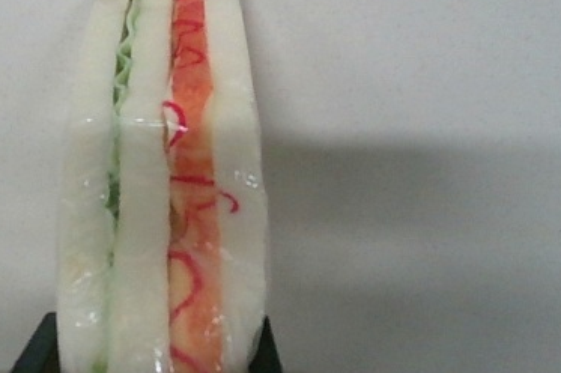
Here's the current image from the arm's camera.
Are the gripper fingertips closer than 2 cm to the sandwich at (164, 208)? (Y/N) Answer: N
